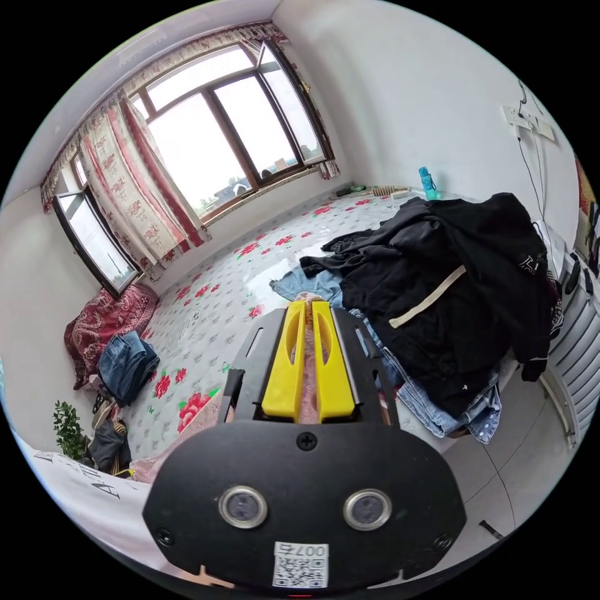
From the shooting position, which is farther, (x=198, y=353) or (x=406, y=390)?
(x=198, y=353)

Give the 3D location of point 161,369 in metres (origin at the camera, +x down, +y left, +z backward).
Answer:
(0.332, 0.713, -0.715)

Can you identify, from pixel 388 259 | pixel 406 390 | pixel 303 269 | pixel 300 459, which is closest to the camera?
pixel 300 459

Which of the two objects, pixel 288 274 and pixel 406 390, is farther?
pixel 288 274

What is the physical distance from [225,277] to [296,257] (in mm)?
544

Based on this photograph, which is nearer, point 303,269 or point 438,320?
point 438,320

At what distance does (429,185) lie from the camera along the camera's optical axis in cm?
78.2

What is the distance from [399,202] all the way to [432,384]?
124.3 cm

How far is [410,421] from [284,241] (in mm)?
1183

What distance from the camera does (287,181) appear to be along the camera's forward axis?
1456 mm

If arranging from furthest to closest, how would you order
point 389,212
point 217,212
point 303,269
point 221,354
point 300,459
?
point 217,212, point 389,212, point 303,269, point 221,354, point 300,459

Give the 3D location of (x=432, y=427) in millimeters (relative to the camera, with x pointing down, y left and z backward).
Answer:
(216, -239, -214)

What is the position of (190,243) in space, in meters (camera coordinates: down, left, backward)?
(-0.591, 1.030, -1.431)

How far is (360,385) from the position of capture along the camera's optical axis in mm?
65

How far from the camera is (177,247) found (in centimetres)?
141.5

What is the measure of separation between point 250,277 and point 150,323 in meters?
1.149

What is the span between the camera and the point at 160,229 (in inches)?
48.69

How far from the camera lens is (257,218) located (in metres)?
1.561

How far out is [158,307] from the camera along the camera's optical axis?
1.437 m

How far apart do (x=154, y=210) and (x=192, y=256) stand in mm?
594

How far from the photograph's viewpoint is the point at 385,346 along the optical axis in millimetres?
340

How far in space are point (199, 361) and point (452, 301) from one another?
85.1 centimetres

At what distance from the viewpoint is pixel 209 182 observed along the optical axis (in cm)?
143.4
